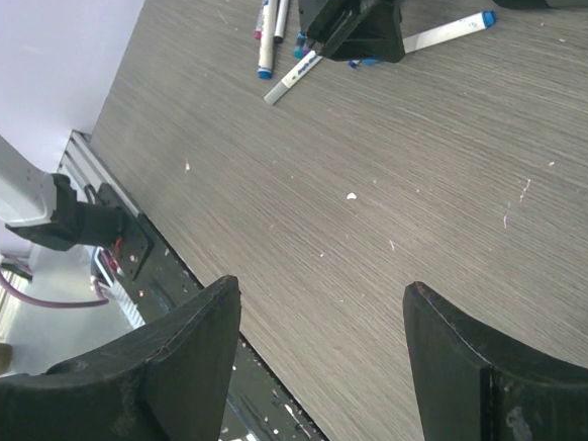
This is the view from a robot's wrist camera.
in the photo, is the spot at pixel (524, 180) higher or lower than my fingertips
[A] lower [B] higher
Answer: [B] higher
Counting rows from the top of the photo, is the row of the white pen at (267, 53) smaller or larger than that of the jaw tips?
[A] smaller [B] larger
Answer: [A] smaller
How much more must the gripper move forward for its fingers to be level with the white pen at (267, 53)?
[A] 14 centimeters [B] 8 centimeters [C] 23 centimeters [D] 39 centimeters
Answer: [D] 39 centimeters
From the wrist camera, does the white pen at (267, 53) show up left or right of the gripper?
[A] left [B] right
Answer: [A] left
